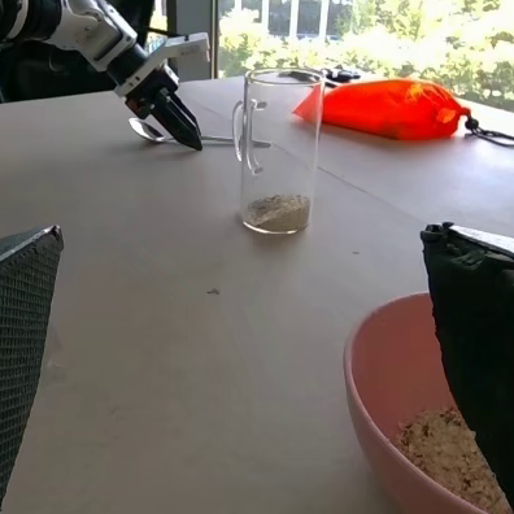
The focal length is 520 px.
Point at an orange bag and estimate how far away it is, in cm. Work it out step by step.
Pixel: (392, 108)
Edge pixels: (399, 79), (399, 139)
Span in pixels = 139 - 79 = 60 px
True span ~ 7.9 cm
Depth = focal length * true span / span in pixels = 520 * 7.9 / 60 = 68.5 cm
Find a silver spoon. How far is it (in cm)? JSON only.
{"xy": [142, 127], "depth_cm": 65.3}
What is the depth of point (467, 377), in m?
0.081
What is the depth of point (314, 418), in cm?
26.2
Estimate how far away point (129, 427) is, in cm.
26.0
